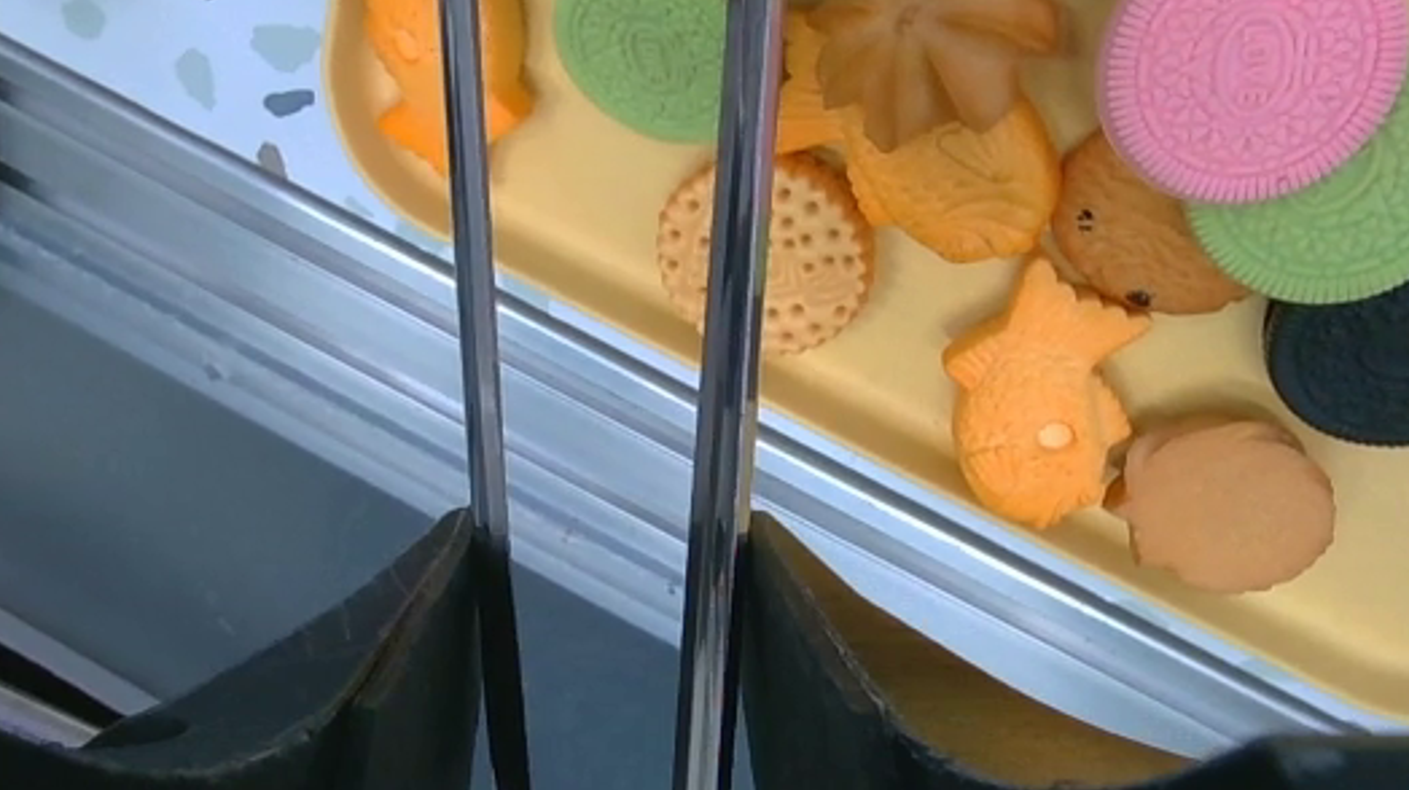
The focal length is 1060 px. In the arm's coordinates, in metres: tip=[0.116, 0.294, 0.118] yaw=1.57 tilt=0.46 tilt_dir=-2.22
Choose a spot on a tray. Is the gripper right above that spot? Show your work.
Tray: at (1367, 622)
Going straight down, the gripper lands at: (786, 249)
Gap right in the picture: about 0.138 m
Gap up in the picture: about -0.075 m
Picture right, in the arm's axes = (cos(yaw), sin(yaw)) = (cos(1.57), sin(1.57)) = (0.001, 1.000)
Picture up, in the arm's axes = (-sin(yaw), cos(yaw)) = (-1.000, 0.001)
Move = gap right * picture right + gap up * picture up = 0.138 * (0.001, 1.000) + (-0.075) * (-1.000, 0.001) = (0.075, 0.138) m
Target = tip + move = (0.116, 0.294) + (0.075, 0.138) = (0.191, 0.432) m
Distance to move = sqrt(0.075^2 + 0.138^2) = 0.157 m
Lined up (within 0.02 m)? 0.157 >= 0.02, so no
